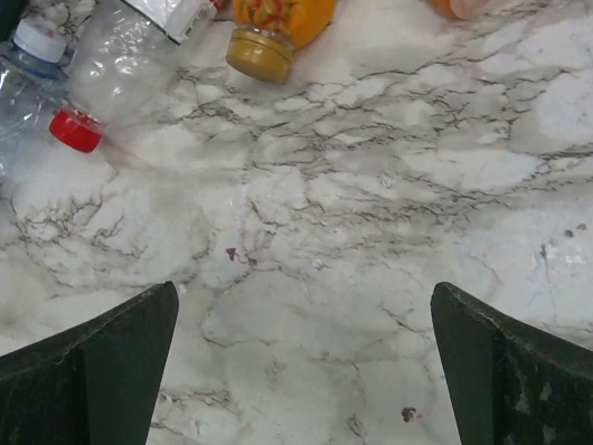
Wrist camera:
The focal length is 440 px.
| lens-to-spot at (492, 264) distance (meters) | 0.25 |
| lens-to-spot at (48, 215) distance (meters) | 0.36 |
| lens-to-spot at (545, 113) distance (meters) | 0.25 |
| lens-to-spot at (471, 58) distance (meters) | 0.26 |
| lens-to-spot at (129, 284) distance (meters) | 0.33 |
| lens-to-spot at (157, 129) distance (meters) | 0.34 |
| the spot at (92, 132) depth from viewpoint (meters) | 0.31 |
